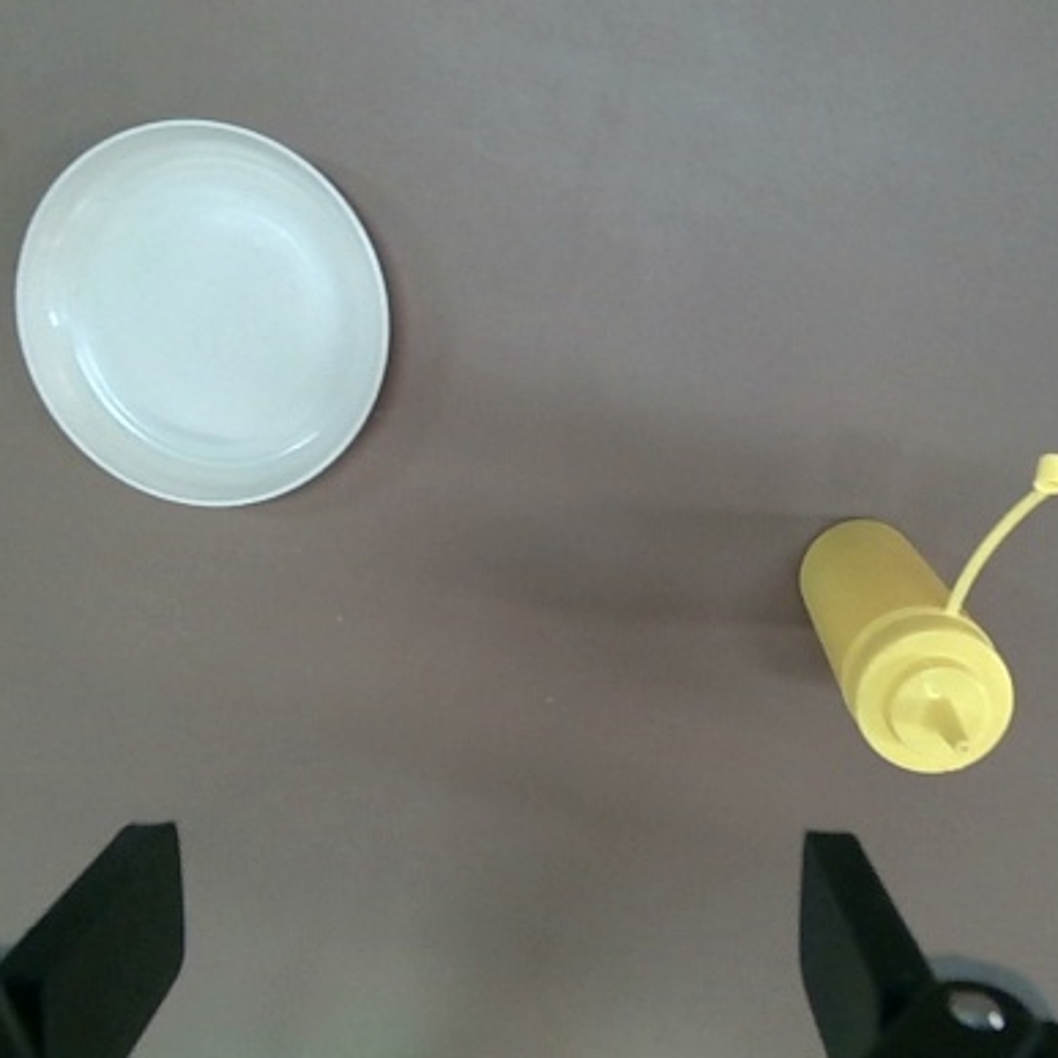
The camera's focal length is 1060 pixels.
Question: Is more or less of the yellow bottle at column 925, row 679 found on the photo's right half than on its left half?
Answer: more

Question: If someone accidentally deleted half the image and the yellow bottle at column 925, row 679 vanished, which half went, right or left?
Answer: right

